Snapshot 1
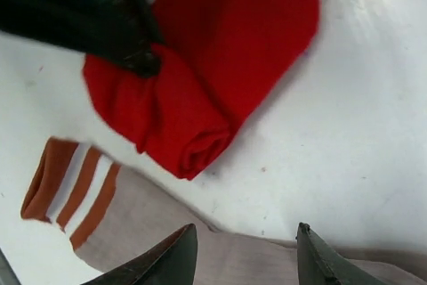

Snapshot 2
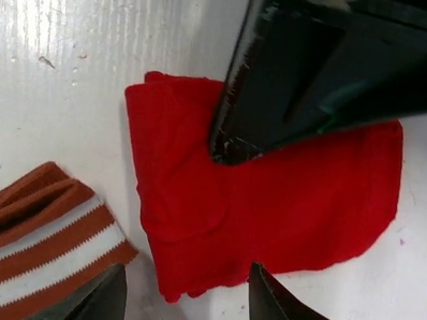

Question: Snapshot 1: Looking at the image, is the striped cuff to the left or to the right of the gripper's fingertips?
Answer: left

